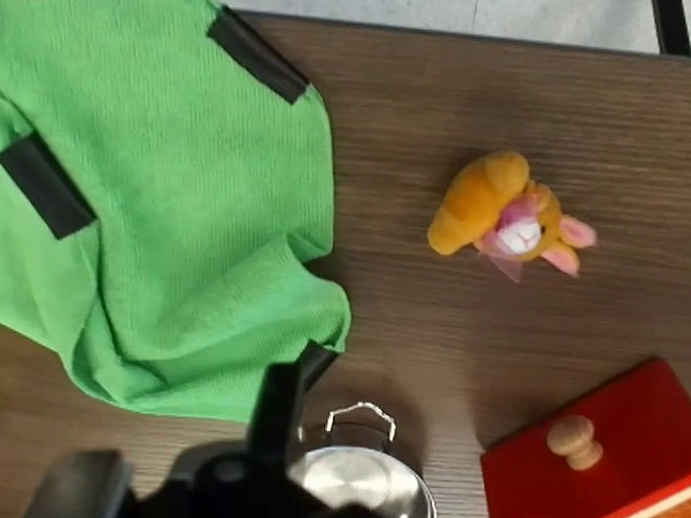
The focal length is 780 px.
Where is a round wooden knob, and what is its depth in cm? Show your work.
Pixel: (571, 443)
Edge pixels: (555, 423), (598, 459)
Size in pixels = √((598 − 555)² + (459 − 423)²) = 56 px
Real size ≈ 2.6 cm
Depth = focal length × real size / size in pixels = 780 × 2.6 / 56 = 36.2 cm
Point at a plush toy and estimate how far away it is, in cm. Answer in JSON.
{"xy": [500, 216], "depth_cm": 35.6}
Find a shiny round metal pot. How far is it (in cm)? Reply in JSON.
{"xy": [348, 470], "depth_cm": 45.4}
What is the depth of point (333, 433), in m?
0.444
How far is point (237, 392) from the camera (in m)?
0.408
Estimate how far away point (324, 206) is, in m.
0.385
